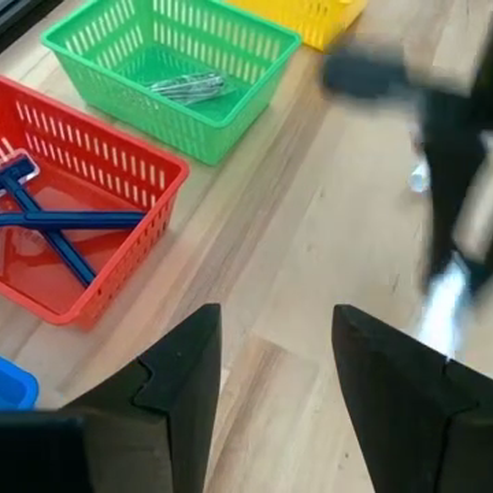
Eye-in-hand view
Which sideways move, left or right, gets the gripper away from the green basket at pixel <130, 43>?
right

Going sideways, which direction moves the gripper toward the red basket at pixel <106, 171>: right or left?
left

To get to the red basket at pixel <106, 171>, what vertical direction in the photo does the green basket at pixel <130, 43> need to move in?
down

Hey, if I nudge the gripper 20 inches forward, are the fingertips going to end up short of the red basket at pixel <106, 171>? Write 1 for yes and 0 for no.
0

